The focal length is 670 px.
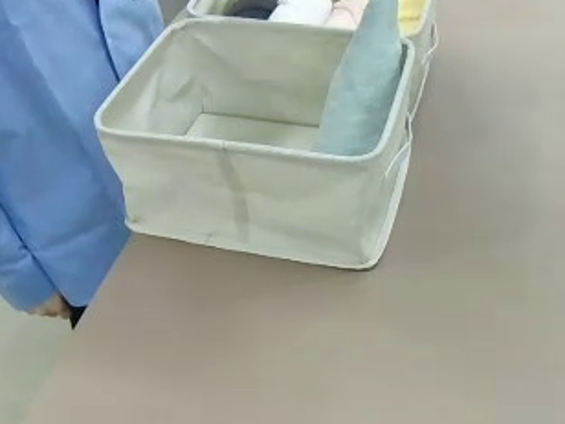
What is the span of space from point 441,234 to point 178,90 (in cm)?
35.0

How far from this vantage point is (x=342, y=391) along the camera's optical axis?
551 millimetres

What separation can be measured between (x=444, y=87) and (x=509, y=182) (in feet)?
0.638

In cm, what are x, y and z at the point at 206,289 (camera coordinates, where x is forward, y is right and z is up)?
(64.2, -7.5, -7.4)

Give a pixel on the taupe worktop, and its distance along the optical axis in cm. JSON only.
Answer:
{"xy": [430, 371], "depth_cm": 55.8}

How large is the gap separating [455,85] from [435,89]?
31mm

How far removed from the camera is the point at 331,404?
54.3 centimetres

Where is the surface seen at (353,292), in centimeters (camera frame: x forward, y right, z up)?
(62.5, 6.7, -7.6)

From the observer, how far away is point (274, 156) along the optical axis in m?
0.566

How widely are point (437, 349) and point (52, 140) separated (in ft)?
1.665

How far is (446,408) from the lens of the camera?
1.741 feet

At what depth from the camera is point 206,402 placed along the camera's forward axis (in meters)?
0.551

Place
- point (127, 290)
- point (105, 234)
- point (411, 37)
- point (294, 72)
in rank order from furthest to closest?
1. point (105, 234)
2. point (294, 72)
3. point (411, 37)
4. point (127, 290)

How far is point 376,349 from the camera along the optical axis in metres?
0.579

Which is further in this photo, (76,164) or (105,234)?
(105,234)

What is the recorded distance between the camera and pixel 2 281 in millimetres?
857

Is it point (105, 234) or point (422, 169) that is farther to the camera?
point (105, 234)

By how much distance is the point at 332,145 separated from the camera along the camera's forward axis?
0.648m
